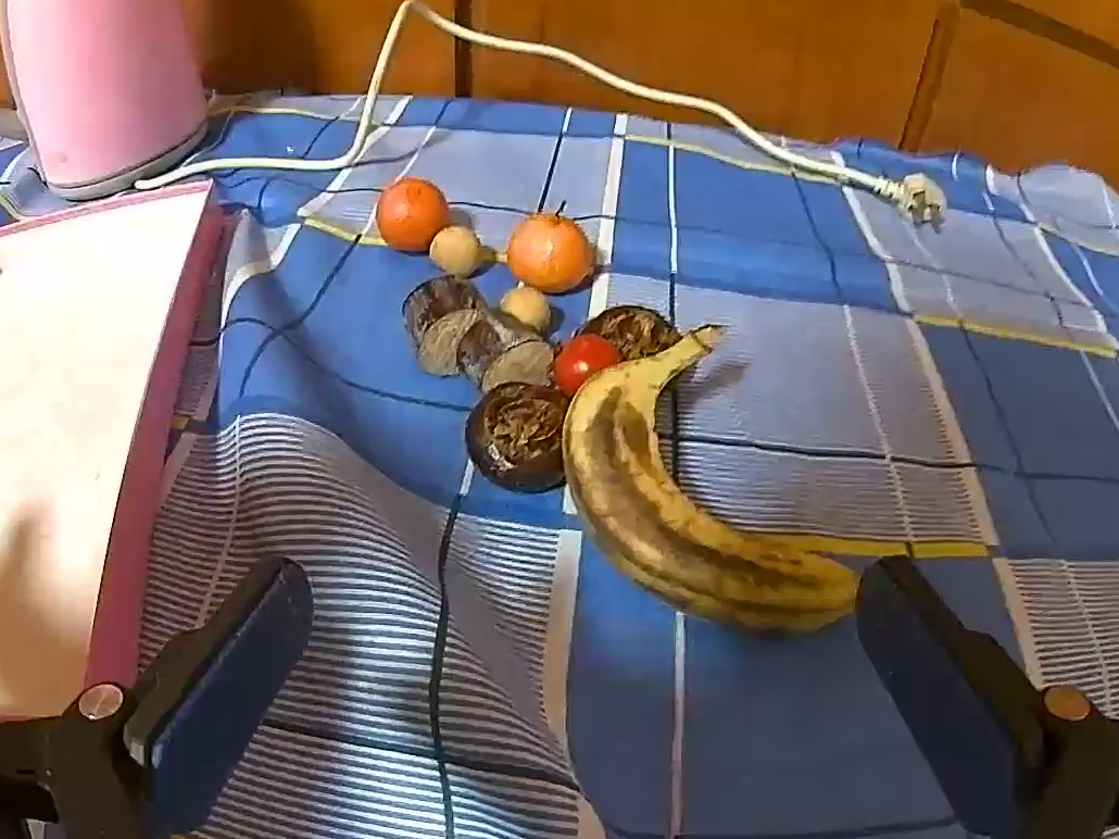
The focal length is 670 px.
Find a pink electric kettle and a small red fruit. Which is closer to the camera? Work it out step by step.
Pink electric kettle: pixel (88, 7), depth ≈ 29.1 cm
Small red fruit: pixel (583, 354), depth ≈ 24.9 cm
Compare the depths: 24.9 < 29.1
Answer: small red fruit
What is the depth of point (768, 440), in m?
0.27
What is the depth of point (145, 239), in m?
0.33
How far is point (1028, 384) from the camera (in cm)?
30.6
